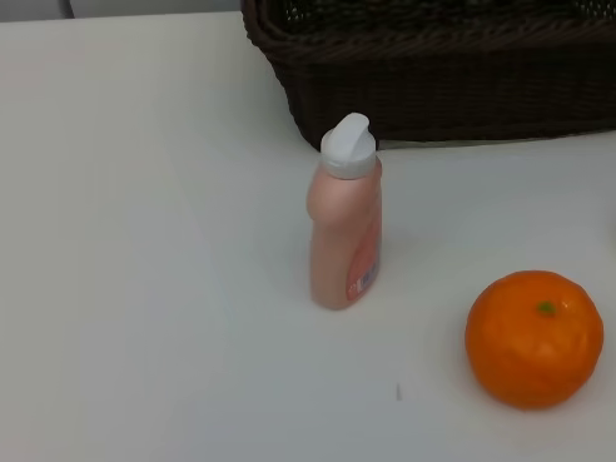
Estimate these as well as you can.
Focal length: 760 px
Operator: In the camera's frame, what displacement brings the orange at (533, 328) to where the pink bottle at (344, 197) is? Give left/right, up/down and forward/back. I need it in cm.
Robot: 10 cm left; 7 cm up; 0 cm forward
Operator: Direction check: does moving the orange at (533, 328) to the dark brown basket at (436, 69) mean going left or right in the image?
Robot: left
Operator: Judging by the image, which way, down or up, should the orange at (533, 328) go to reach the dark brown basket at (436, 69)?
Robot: up
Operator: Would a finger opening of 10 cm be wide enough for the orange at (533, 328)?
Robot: yes
